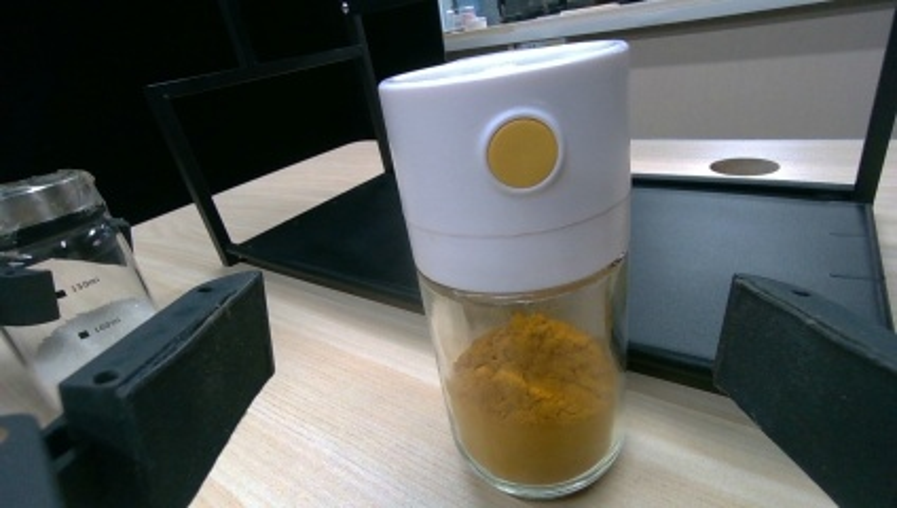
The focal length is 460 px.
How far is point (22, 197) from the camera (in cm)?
21.0
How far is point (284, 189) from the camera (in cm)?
55.6
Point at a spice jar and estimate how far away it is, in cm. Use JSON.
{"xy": [508, 121], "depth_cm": 9.9}
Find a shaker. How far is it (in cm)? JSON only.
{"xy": [77, 301], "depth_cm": 22.4}
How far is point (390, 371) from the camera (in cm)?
23.3
